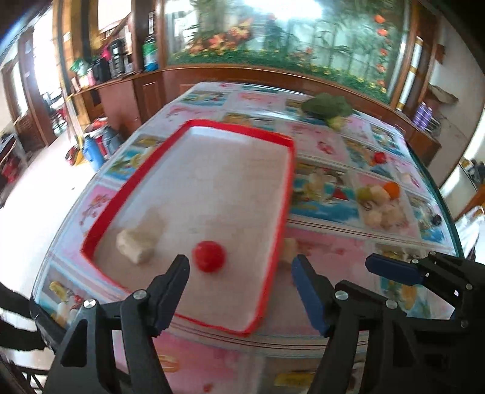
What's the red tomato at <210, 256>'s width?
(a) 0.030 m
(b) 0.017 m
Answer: a
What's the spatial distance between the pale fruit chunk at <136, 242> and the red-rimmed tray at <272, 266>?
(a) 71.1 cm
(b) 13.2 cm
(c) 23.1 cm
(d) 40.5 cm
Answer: b
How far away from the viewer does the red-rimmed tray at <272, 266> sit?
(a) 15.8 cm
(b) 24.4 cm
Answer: a
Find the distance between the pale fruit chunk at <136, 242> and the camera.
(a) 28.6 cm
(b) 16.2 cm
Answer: b
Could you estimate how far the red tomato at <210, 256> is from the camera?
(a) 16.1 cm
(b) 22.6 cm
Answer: a
